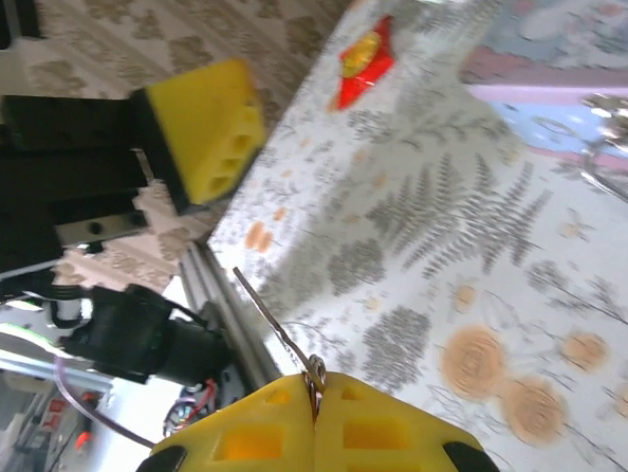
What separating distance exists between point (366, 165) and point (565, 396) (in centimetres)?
27.0

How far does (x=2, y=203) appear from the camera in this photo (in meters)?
0.146

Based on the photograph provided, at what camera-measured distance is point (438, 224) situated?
0.301 meters

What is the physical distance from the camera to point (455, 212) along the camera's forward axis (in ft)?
0.964

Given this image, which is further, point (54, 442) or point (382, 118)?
point (54, 442)

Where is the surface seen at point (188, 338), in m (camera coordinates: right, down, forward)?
(-0.130, 0.106, 0.425)

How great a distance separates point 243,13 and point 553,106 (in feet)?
1.945

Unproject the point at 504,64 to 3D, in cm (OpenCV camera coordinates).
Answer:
(9.8, -8.8, 21.2)

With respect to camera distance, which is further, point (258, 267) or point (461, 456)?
point (258, 267)

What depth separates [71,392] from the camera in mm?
381

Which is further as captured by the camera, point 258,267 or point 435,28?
point 258,267

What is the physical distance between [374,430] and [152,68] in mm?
683

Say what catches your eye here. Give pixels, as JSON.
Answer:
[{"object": "key", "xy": [274, 325]}]

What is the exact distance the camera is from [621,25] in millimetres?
170

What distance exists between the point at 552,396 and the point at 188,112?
21.1cm

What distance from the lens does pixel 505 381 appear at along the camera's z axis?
0.216m

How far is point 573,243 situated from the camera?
220 mm

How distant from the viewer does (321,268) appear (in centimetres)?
39.2
